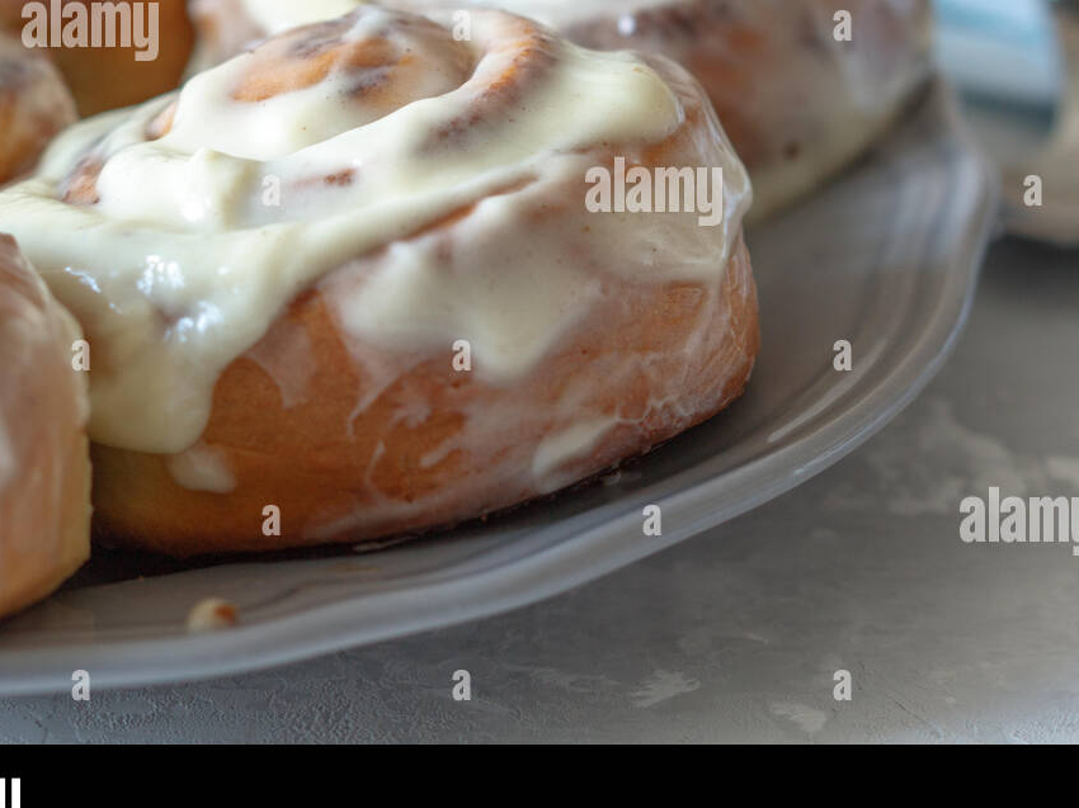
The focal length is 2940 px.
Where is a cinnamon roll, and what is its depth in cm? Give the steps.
Position in the image: (389, 279)
Opposite edges: (85, 325), (738, 220)
Span in the image = √((738 − 85)² + (325 − 220)²) = 661 px
Physical span ≈ 8.7 cm
Distance = focal length × physical span / span in the image = 2940 × 8.7 / 661 = 38.7 cm
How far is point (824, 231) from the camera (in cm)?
45.7
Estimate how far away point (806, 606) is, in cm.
40.8
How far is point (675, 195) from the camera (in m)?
0.396
